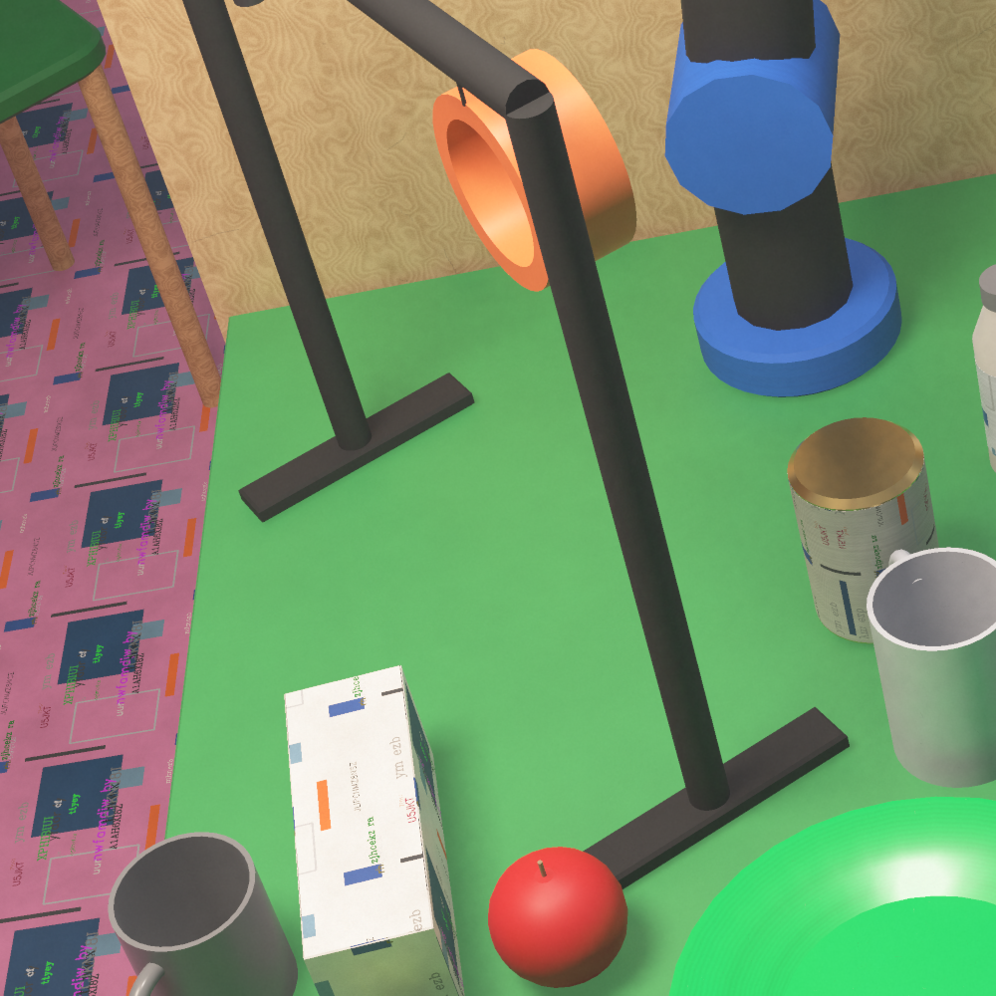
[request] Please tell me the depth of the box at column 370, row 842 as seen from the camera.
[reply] 1.38 m
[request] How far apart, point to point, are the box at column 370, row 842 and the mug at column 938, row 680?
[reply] 0.30 m
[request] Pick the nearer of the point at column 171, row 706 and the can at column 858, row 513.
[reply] the can at column 858, row 513
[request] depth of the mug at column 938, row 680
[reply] 1.36 m
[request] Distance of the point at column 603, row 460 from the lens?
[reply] 1.27 m
